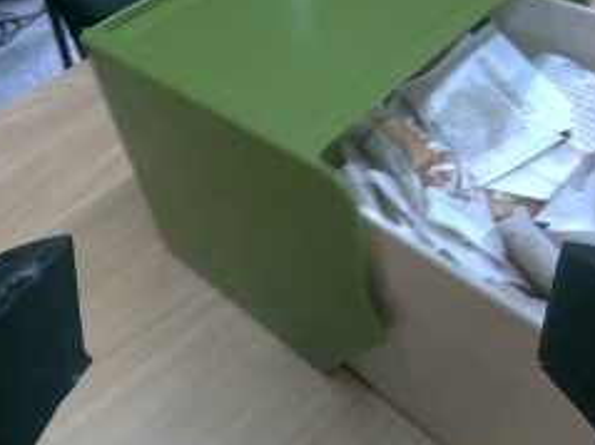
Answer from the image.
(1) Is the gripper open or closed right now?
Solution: It's open.
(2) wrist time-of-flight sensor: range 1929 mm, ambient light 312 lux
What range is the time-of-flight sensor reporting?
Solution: 1929 mm
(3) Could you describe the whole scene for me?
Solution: A plastic container with a green top and side and a cream body stands on a light wood-grain surface, and its open part is full of white printed packets, with some orange-brown wrapped items among them. Dark gripper fingers show at the left and right edges. In the top left corner, a bit of floor with a dark cable is visible beyond the surface.
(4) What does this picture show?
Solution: A green and cream plastic container filled with small white packets sits on a light wooden surface, seen between two dark gripper fingers.
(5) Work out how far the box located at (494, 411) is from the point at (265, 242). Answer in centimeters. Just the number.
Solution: 9.6
